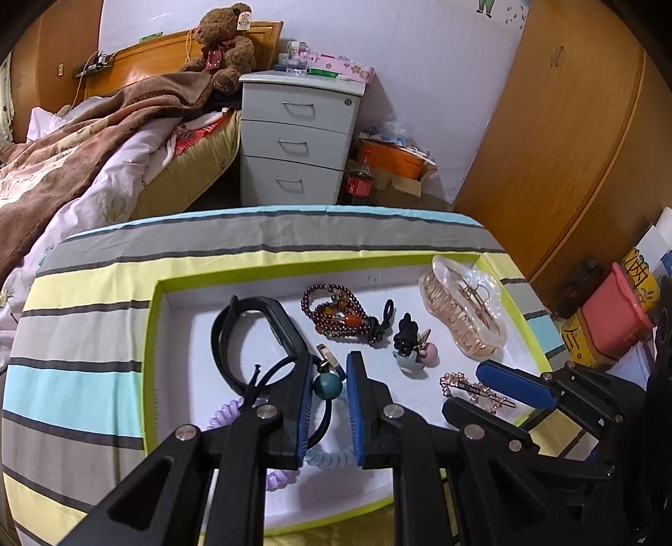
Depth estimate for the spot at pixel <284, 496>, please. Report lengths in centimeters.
10.2 centimeters.
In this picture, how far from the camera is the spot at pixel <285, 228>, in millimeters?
249 millimeters.
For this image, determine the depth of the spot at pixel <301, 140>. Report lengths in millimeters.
810 millimeters.
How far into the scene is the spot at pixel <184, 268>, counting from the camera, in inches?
7.6 inches.
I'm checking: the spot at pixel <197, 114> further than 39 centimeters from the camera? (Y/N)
Y.
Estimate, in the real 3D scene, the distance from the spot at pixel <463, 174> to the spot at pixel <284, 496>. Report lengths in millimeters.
1494 millimeters.
